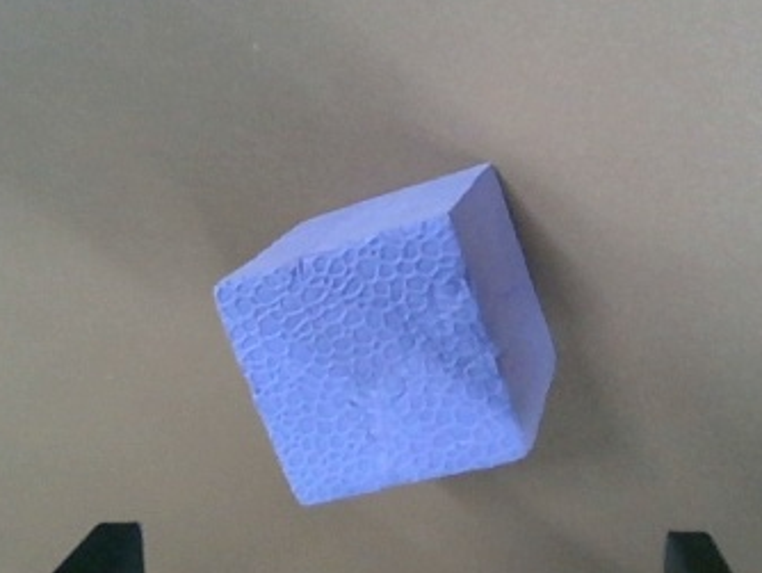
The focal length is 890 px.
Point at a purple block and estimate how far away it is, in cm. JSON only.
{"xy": [386, 327], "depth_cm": 19.4}
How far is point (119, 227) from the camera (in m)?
0.27
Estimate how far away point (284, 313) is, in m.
0.20
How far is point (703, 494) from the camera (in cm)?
25.5
